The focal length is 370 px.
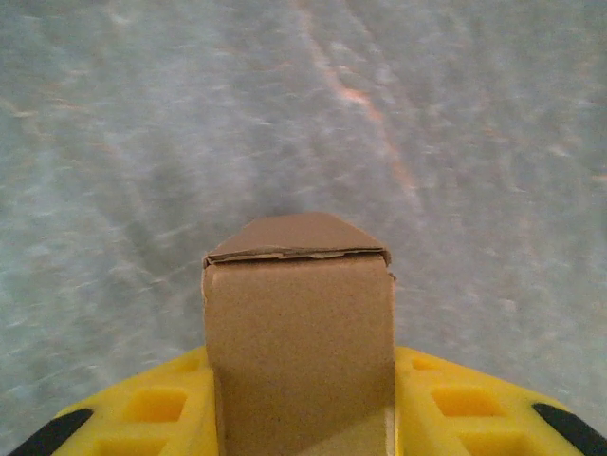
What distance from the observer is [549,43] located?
0.30m

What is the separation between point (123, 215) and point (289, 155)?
10.2 cm

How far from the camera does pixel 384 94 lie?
0.25 m

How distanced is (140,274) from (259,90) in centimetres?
12.7

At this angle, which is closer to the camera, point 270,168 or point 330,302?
point 330,302

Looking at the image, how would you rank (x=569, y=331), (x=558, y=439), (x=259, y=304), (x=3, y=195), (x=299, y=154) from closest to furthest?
(x=558, y=439) → (x=259, y=304) → (x=3, y=195) → (x=299, y=154) → (x=569, y=331)

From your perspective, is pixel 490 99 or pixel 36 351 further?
pixel 490 99

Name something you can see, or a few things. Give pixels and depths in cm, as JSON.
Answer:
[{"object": "matte box", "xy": [299, 324], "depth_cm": 7.9}]

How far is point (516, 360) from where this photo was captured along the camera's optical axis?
0.32 meters

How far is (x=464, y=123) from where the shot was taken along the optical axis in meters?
0.28

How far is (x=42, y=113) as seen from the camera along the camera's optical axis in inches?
7.26

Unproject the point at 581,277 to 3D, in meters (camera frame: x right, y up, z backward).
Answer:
(0.258, -0.050, -0.345)

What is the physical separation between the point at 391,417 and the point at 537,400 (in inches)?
1.17

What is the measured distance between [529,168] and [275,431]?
312 millimetres

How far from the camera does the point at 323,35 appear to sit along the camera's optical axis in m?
0.23

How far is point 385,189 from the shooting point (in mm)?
259

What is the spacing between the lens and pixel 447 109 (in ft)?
0.89

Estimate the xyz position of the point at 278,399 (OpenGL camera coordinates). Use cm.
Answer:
(-0.6, -3.7, -7.9)
